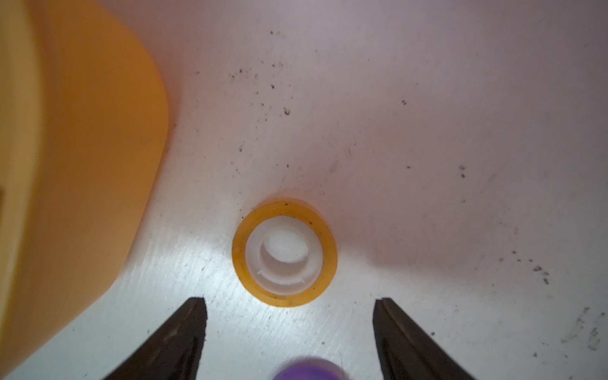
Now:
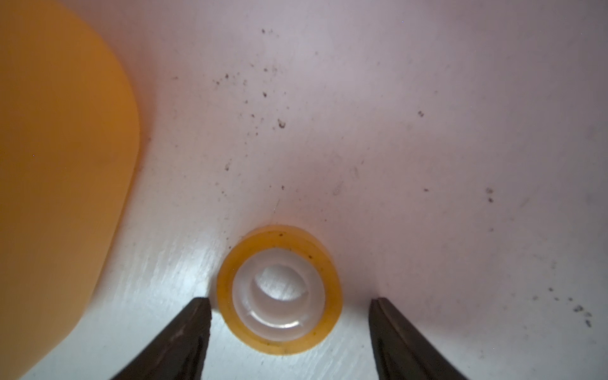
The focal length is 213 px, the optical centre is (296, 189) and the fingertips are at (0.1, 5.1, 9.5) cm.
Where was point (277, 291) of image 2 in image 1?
[282, 253]
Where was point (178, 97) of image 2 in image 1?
[200, 89]
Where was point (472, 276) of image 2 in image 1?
[448, 241]
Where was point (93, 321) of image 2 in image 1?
[126, 282]
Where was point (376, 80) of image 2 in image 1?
[366, 73]
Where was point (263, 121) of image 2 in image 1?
[271, 109]
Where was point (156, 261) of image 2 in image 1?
[179, 229]
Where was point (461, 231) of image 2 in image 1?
[438, 202]
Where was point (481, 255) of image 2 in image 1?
[456, 223]
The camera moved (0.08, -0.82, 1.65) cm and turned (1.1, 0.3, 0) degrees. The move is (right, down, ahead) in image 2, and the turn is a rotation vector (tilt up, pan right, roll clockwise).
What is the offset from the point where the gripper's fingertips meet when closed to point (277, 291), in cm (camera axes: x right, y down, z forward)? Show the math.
Match in image 1: (282, 253)
Lens distortion: small
Corrected for the turn = (282, 253) rotated by (-1.1, -0.3, 0) degrees = (281, 258)
Shift in y = 258 - 291 = -33 px
Pixels from centre = 258 - 189 = 69 px
Depth = (focal length * move down - pixels from centre * move ahead) / shift = (213 * (-0.82) - 69 * 1.65) / (-33) = (-174.66 - 113.85) / (-33) = -288.51 / (-33) = 8.7 cm
Right of the camera ≈ -0.8 cm
Down from the camera ≈ 3.9 cm
From the fingertips = (right, down, depth) - fingertips = (-0.8, 3.9, 8.7) - (0.1, 5.1, 9.5) = (-0.9, -1.2, -0.8) cm
Would the fingertips close on that exact spot? maybe
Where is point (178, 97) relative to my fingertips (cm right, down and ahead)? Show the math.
Match in image 1: (200, 89)
Lens distortion: small
Corrected for the turn = (200, 89) rotated by (-1.1, -0.3, 0) degrees = (200, 94)
Shift in x = 200 - 178 = 22 px
Pixels from centre = 200 - 296 = -96 px
Depth = (focal length * move right - pixels from centre * move ahead) / shift = (213 * 0.08 - (-96) * 1.65) / 22 = (17.04 - (-158.4)) / 22 = 175.44 / 22 = 8.0 cm
Right of the camera ≈ -4.4 cm
Down from the camera ≈ -3.2 cm
From the fingertips = (right, down, depth) - fingertips = (-4.4, -3.2, 8.0) - (0.1, 5.1, 9.5) = (-4.5, -8.3, -1.5) cm
Would the fingertips close on that exact spot? no
